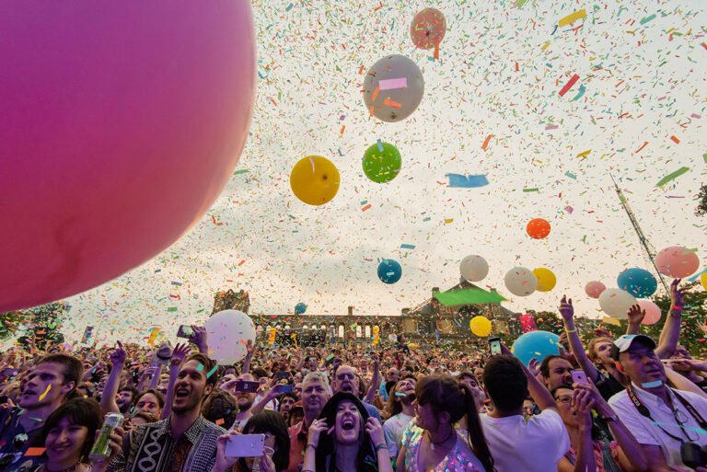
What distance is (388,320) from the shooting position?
195ft

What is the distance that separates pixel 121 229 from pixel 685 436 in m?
4.08

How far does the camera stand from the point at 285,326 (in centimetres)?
5125

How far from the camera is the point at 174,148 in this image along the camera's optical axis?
125cm

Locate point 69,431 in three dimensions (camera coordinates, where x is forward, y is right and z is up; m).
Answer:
(2.65, -2.20, -1.51)

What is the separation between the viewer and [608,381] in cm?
400

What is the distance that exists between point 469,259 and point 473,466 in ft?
26.1

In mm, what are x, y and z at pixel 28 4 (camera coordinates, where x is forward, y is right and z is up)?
(958, -910, 651)

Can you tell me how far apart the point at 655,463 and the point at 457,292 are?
86.0 ft

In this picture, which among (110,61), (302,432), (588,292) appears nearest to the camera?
(110,61)

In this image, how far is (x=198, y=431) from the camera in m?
2.77

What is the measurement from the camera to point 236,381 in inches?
140

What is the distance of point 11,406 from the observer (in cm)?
326

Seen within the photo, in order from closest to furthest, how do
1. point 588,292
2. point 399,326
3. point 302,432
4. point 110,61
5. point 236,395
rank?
point 110,61 < point 302,432 < point 236,395 < point 588,292 < point 399,326

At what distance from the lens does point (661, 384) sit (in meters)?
2.89

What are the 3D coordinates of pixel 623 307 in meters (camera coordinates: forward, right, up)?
(7.95, 6.29, -1.67)

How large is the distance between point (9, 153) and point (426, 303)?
67027 mm

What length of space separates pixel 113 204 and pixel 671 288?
229 inches

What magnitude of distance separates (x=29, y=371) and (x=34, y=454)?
971 mm

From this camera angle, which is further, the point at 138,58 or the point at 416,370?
the point at 416,370

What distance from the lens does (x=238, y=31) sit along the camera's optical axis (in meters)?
1.44

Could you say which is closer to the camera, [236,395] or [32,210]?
[32,210]

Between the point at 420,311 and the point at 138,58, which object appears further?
the point at 420,311
